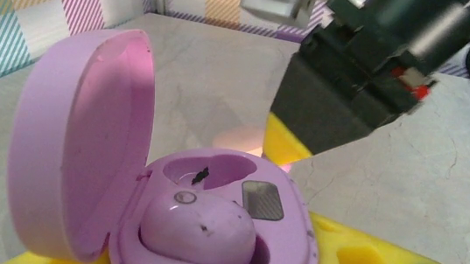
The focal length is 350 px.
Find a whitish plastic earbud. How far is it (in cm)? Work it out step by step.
Location: (202, 229)
Endpoints: (146, 208), (253, 250)
Size in pixels = √((253 − 146)² + (250 − 208)²) = 115 px
Physical size ≈ 2.0 cm
Depth = focal length × physical size ÷ size in pixels = 350 × 2.0 ÷ 115 = 6.1 cm
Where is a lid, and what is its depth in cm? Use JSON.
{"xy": [81, 138], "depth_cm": 6.8}
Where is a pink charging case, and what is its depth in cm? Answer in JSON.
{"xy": [81, 184], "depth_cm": 6.6}
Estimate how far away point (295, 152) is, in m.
0.198
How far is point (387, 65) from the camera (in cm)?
16.2
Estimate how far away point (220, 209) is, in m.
0.060
